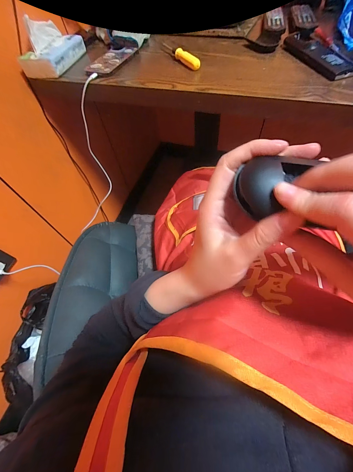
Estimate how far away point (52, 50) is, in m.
0.440
